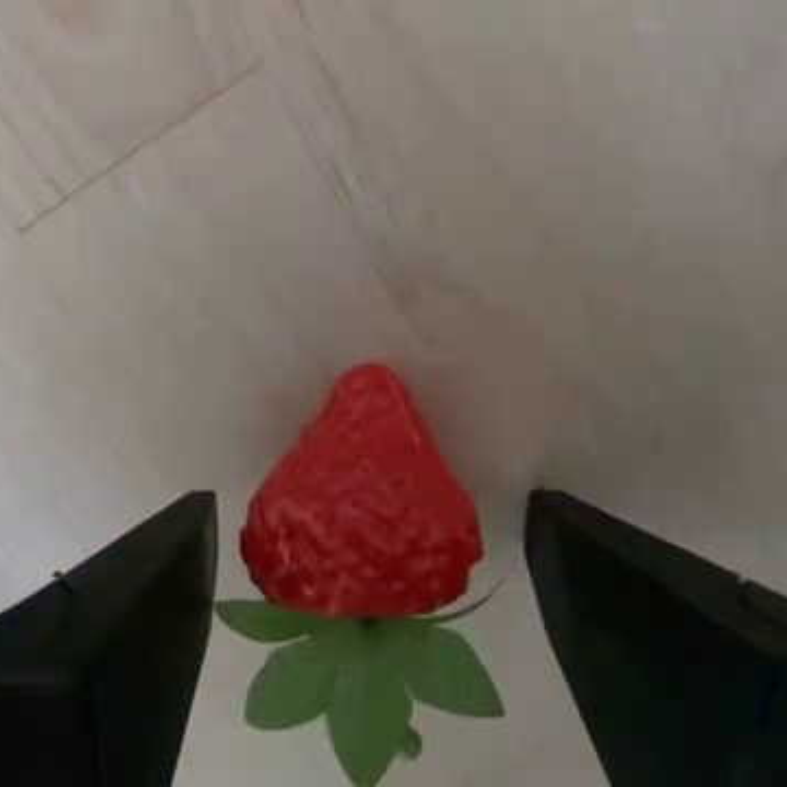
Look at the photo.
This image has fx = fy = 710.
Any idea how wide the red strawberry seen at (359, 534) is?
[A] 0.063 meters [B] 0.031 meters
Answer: B
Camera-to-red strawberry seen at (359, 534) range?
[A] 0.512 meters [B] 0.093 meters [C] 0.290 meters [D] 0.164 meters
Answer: B
